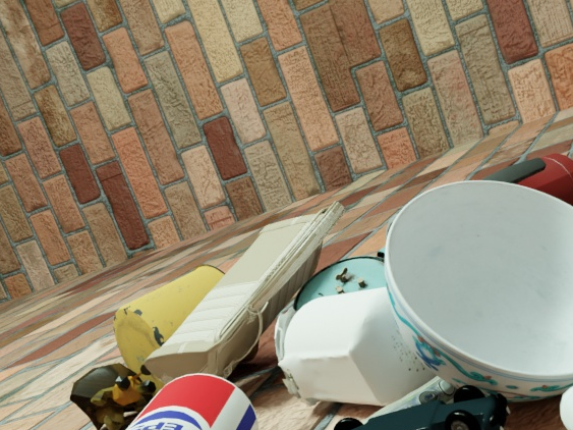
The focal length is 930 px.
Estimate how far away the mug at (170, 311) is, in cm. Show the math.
Endpoints: (211, 265), (132, 371)
Actual span ~ 12.2 cm
Apparent span = sqrt((211 - 132)**2 + (371 - 265)**2) = 132 px
Depth = focal length * actual span / apparent span = 930 * 12.2 / 132 = 86.0 cm
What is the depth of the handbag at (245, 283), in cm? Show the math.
Endpoints: (335, 203), (179, 376)
Actual span ~ 18.4 cm
Apparent span = sqrt((335 - 179)**2 + (376 - 203)**2) = 233 px
Depth = focal length * actual span / apparent span = 930 * 18.4 / 233 = 73.4 cm
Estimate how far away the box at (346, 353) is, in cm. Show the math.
Endpoints: (282, 372), (434, 372)
Actual span ~ 10.2 cm
Apparent span = 434 - 282 = 152 px
Depth = focal length * actual span / apparent span = 930 * 10.2 / 152 = 62.4 cm
